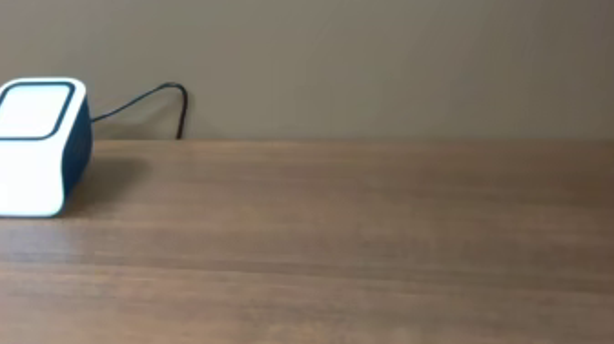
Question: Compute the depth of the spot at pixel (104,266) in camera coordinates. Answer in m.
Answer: About 0.423 m.

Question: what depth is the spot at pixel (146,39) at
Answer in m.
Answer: About 0.584 m.

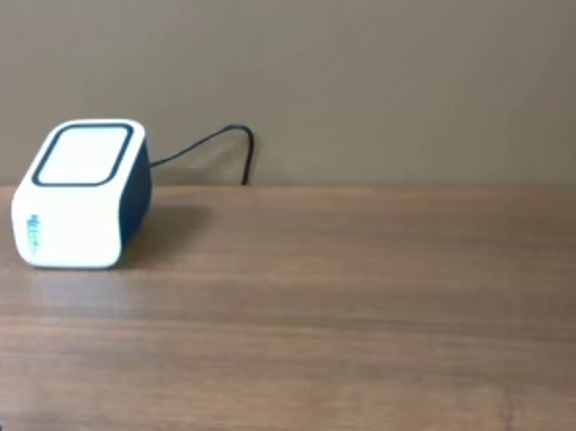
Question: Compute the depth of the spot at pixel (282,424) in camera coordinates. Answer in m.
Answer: About 0.348 m.

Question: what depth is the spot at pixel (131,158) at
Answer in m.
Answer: About 0.526 m.

